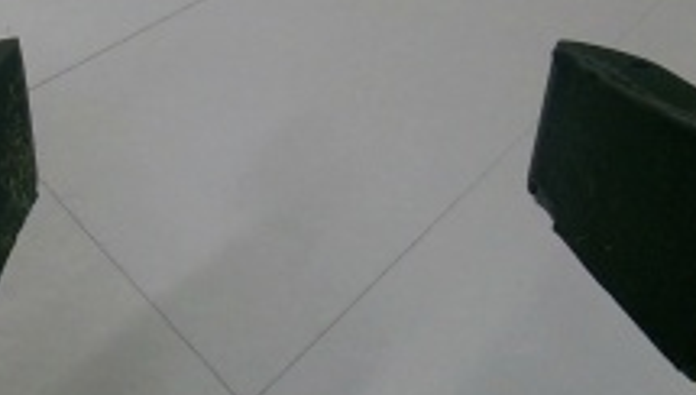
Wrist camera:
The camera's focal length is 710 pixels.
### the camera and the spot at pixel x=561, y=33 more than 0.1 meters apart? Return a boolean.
true

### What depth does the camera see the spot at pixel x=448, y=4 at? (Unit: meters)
approximately 0.228 meters

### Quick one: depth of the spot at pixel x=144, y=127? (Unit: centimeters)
approximately 16.8 centimeters

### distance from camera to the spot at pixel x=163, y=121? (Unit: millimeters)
approximately 171 millimeters

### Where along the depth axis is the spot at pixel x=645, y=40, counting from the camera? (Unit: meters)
approximately 0.247 meters

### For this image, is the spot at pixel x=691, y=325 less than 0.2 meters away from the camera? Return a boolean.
true

